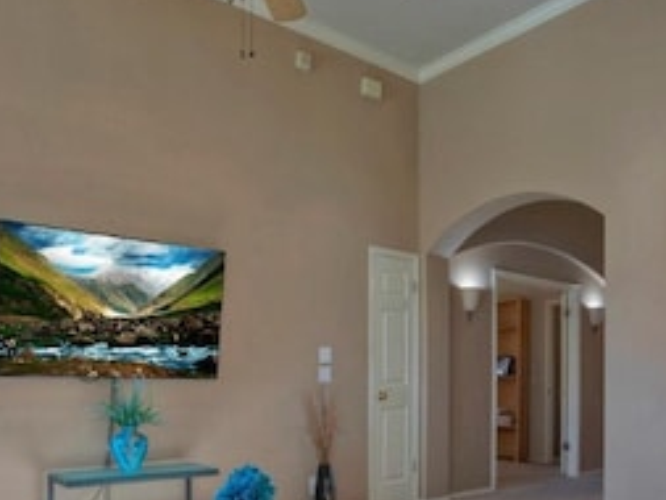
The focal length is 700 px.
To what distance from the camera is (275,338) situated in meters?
5.03

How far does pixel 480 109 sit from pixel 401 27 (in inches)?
34.3

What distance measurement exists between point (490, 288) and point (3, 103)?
4.36m

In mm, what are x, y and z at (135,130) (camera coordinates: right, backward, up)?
(-1214, -4550, 706)

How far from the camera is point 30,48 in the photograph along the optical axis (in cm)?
421

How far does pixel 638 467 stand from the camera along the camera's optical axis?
4.30 meters

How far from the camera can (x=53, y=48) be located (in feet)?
14.1

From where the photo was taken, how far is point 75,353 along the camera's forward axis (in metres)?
4.08

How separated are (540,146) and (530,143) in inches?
3.9

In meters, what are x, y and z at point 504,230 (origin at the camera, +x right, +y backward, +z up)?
(1.64, -6.71, 0.15)

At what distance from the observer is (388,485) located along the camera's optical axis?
18.1 ft

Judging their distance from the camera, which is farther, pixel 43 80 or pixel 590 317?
pixel 590 317

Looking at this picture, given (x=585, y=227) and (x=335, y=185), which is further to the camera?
(x=585, y=227)

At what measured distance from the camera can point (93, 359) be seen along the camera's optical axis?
4152mm

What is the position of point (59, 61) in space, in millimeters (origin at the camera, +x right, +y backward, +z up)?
(-1568, -4297, 1046)

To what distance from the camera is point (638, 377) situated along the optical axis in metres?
4.41

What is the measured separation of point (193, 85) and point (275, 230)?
1101 mm

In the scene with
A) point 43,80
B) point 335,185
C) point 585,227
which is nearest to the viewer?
point 43,80

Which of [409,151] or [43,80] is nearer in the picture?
[43,80]

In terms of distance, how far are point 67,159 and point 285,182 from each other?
1.57m

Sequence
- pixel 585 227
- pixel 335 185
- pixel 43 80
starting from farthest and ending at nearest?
pixel 585 227, pixel 335 185, pixel 43 80

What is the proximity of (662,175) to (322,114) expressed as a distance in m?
2.47

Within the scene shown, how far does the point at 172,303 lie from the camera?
4.50m
